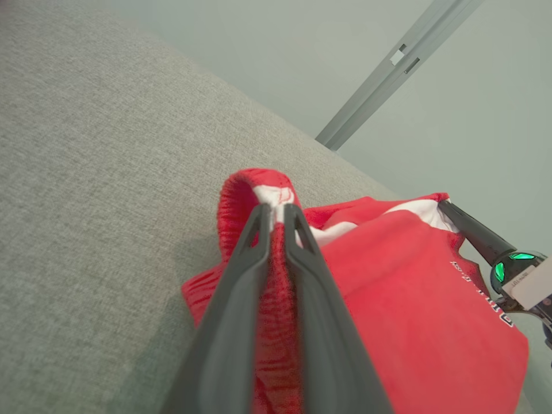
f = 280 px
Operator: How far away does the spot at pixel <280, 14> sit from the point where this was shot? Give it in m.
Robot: approx. 0.480 m
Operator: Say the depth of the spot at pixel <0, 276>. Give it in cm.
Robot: approx. 8.7 cm
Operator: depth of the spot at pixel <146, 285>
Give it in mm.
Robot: approx. 113 mm
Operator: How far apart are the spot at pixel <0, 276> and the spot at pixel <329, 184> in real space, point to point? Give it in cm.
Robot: approx. 22.5 cm
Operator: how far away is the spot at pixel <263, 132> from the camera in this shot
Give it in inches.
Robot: approx. 9.9 in
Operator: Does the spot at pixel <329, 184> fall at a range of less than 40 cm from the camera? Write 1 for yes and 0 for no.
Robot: 1
